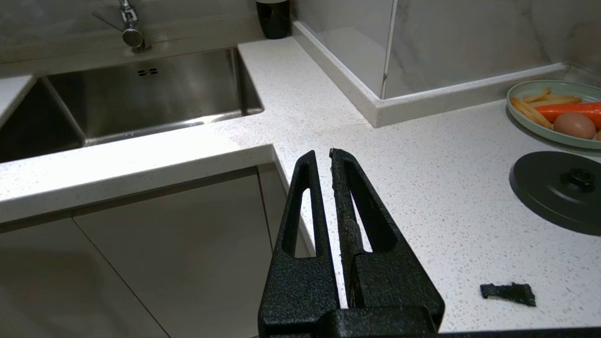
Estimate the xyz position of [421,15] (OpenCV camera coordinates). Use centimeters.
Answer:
(17.7, -22.5, 46.4)

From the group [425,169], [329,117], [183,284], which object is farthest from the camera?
[183,284]

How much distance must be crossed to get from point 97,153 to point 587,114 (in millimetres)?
804

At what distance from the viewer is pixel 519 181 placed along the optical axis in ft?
1.413

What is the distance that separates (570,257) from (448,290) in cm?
15.3

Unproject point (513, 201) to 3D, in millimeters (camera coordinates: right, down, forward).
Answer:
(283, 43, 420)

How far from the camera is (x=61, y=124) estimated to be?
33.35 inches

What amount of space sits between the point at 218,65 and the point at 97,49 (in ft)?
1.072

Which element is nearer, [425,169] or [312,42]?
[425,169]

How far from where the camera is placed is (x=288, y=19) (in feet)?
2.868

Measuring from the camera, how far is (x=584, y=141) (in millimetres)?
473

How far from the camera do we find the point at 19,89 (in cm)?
73.6

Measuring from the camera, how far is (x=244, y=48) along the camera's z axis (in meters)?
0.861

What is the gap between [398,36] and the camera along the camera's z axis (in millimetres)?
475

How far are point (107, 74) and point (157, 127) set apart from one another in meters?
0.195

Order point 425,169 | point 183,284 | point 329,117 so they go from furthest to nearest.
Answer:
point 183,284, point 329,117, point 425,169

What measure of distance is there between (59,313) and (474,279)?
2.612ft

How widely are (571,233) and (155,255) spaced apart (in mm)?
680

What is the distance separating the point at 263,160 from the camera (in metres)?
0.554

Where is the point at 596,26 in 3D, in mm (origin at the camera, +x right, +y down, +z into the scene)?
(531, -255, 565)

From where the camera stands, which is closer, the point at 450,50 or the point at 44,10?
the point at 450,50

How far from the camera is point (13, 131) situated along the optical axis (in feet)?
2.199

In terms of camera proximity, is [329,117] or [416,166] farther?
[329,117]
